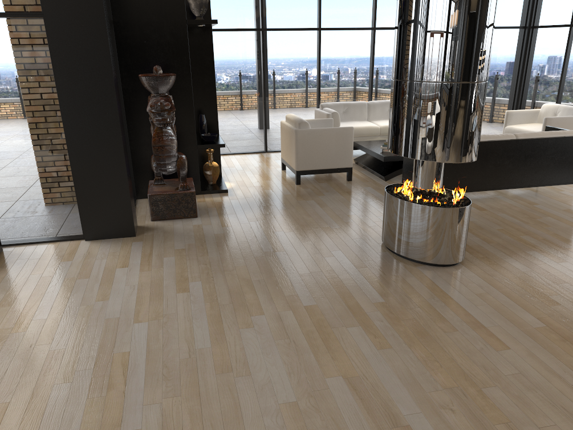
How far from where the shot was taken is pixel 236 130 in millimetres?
9095

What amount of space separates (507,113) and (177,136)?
543cm

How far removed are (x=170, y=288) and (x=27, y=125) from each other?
7.02 ft

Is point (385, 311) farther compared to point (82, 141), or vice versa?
point (82, 141)

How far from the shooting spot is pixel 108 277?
4169mm

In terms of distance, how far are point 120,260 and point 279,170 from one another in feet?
12.4

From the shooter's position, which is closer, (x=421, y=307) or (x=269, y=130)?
(x=421, y=307)

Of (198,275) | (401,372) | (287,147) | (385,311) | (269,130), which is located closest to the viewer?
(401,372)

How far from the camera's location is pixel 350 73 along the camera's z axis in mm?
9248

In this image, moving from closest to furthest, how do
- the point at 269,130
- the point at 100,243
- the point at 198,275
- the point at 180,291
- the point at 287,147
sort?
the point at 180,291
the point at 198,275
the point at 100,243
the point at 287,147
the point at 269,130

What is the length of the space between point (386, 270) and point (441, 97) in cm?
143

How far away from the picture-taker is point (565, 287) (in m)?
3.86

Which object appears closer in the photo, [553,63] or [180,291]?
[180,291]

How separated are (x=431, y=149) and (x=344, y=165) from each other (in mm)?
3082

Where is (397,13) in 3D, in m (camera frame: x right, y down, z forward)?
(0.88, -1.58, 4.15)

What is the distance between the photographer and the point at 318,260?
4.44 metres

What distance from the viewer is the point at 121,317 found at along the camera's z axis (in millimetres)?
3512

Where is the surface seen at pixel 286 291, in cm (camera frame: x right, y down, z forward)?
(0, 59, 387)

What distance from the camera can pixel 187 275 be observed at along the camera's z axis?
4.19 m

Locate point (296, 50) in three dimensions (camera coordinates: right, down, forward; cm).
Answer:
(17, -280, 893)

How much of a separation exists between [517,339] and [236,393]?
183 cm

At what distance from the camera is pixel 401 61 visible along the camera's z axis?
13.5ft

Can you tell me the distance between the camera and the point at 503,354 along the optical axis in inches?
118
